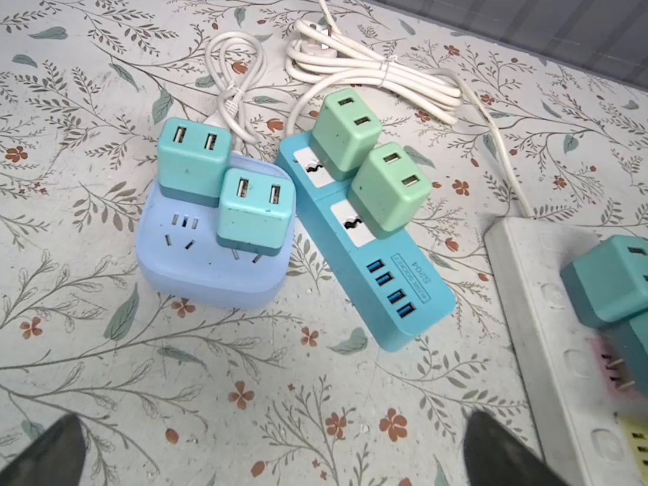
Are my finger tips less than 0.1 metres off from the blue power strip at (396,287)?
no
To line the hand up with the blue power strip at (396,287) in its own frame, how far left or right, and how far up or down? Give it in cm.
8.1 centimetres to the right, then 6.7 centimetres down.
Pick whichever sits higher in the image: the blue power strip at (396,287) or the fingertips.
The blue power strip at (396,287).
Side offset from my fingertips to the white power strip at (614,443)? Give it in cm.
19.6 centimetres to the right.
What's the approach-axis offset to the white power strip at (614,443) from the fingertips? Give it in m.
About 0.081 metres.
